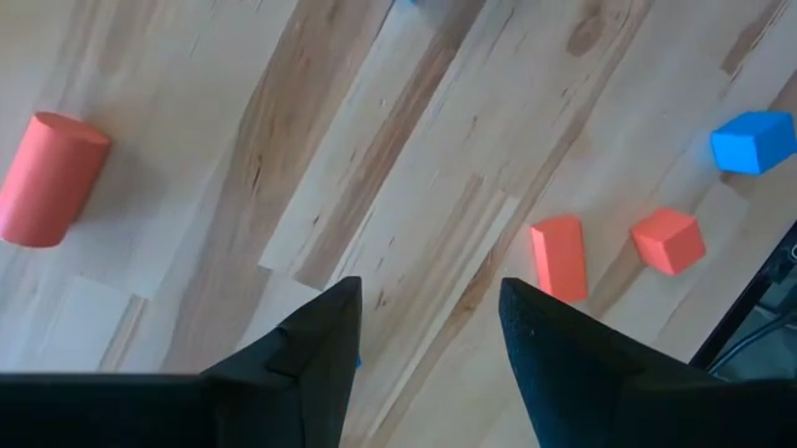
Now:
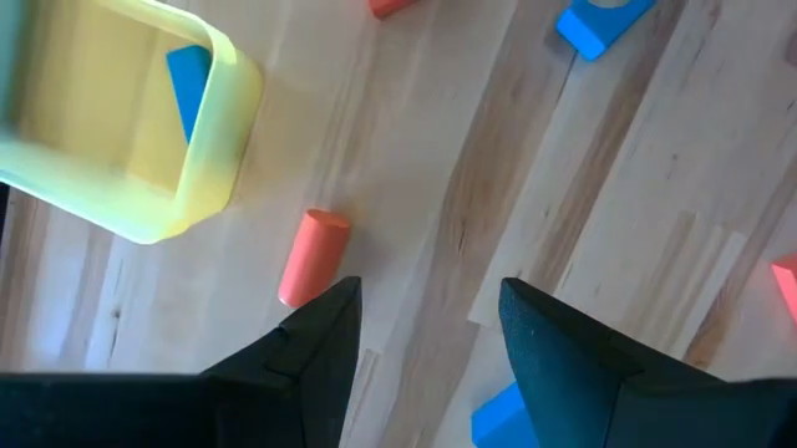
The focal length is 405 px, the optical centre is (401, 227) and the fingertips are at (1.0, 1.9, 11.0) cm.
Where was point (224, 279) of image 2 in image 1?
out of view
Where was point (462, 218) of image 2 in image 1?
[259, 153]
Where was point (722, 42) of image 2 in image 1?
[528, 16]
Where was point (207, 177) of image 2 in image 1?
out of view
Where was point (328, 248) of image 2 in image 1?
[72, 169]
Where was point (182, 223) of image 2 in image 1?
out of view
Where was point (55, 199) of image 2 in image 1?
out of view
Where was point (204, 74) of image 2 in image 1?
out of view
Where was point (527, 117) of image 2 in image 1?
[341, 49]
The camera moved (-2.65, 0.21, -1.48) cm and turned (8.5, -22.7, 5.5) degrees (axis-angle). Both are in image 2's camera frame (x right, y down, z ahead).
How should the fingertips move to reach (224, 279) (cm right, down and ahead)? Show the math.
In image 1: out of view, so can't triangulate
Depth ≈ 28.8 cm
Right of the camera = (x − centre x) × depth / focal length = (224 − 401) × 28.8 / 405 = -12.6 cm
Down from the camera = (y − centre y) × depth / focal length = (279 − 227) × 28.8 / 405 = 3.7 cm
Offset = (right, down, depth) − fingertips = (-12.6, 3.7, 28.8) − (1.0, 1.9, 11.0) = (-13.6, 1.8, 17.8) cm
Between the fingers? no
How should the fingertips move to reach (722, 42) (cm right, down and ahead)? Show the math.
In image 1: (528, 16)
Lens distortion: small, but the parallax is too slight for a reliable depth
Depth ≈ 22.1 cm
Right of the camera ≈ 17.8 cm
Down from the camera ≈ -10.3 cm
Offset = (right, down, depth) − fingertips = (17.8, -10.3, 22.1) − (1.0, 1.9, 11.0) = (16.8, -12.2, 11.1) cm
Between the fingers? no
